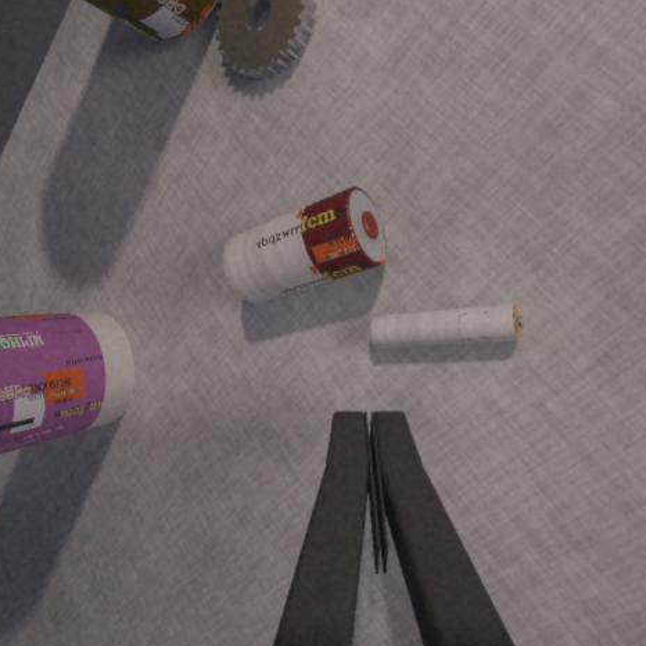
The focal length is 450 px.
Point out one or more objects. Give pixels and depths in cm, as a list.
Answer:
- gear [252,3]: 16.4 cm
- battery [307,247]: 13.8 cm

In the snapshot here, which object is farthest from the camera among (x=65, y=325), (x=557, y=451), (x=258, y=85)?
(x=65, y=325)

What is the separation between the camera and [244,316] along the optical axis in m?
0.185

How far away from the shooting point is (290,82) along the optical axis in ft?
0.545

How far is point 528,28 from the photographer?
124mm

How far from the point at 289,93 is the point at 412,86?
0.049m

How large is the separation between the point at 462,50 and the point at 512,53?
1.5 centimetres

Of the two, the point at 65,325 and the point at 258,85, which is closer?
the point at 258,85

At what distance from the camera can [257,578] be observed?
19.2 cm

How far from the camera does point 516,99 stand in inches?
5.02

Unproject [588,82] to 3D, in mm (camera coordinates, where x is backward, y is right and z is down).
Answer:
(-118, 72, -66)

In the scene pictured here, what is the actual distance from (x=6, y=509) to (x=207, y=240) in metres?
0.233

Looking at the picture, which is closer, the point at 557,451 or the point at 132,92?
the point at 557,451

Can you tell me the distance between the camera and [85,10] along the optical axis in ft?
0.738

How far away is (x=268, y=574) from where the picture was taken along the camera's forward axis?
18.8cm

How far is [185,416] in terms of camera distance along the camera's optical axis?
20.7 cm

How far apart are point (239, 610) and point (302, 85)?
213mm

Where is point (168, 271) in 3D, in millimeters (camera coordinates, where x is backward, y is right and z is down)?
(-206, -70, -24)
